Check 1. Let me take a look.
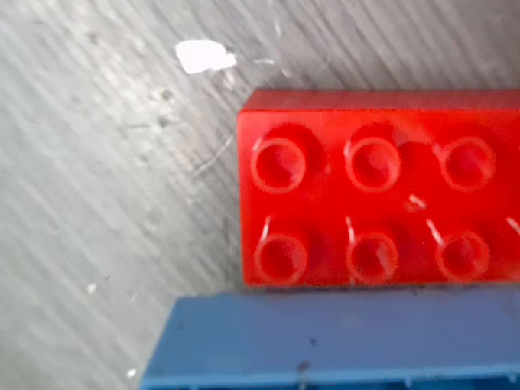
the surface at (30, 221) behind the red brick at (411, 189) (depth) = 3.5 cm
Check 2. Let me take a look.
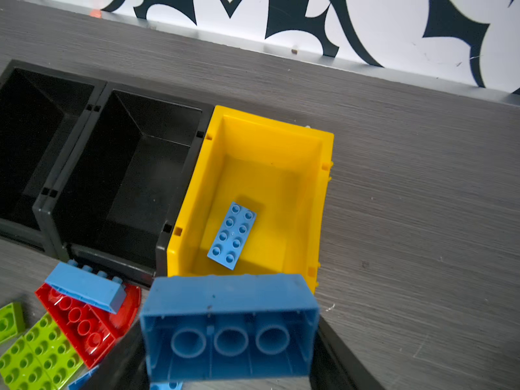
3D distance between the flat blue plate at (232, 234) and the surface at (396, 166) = 23.4 cm
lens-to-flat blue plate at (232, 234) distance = 23.6 cm
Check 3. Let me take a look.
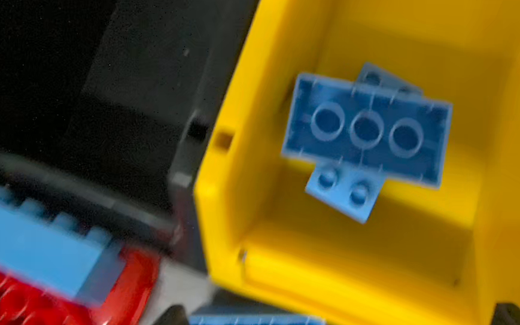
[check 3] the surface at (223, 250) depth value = 16.9 cm
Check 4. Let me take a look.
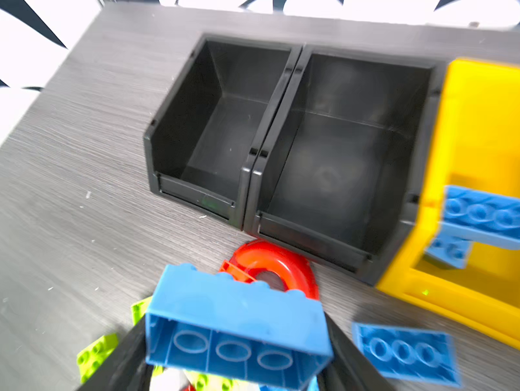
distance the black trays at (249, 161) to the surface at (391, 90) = 15.4 cm
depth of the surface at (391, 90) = 22.4 cm
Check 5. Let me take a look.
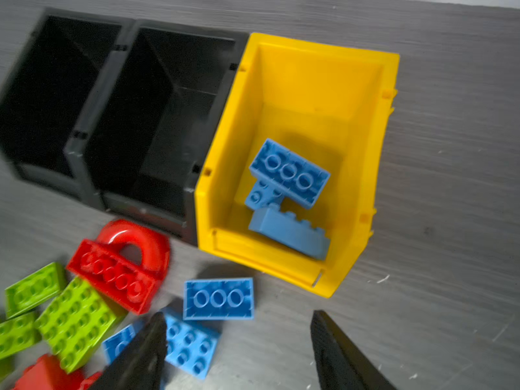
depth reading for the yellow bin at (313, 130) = 24.7 cm
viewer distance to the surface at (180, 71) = 24.5 cm
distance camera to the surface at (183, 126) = 26.1 cm
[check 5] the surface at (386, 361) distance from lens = 19.6 cm
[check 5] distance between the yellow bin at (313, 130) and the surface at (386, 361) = 21.2 cm
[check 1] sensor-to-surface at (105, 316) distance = 13.0 cm
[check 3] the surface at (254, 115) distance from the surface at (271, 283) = 7.2 cm
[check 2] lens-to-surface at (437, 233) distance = 28.9 cm
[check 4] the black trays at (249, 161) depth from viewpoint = 18.6 cm
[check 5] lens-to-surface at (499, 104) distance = 24.6 cm
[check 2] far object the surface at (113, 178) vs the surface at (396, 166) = the surface at (396, 166)
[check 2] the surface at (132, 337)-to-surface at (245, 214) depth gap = 17.8 cm
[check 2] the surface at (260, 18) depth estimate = 34.0 cm
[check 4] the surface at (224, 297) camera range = 7.8 cm
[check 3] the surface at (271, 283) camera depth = 18.1 cm
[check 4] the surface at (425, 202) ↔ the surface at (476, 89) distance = 11.4 cm
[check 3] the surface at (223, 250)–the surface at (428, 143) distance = 8.9 cm
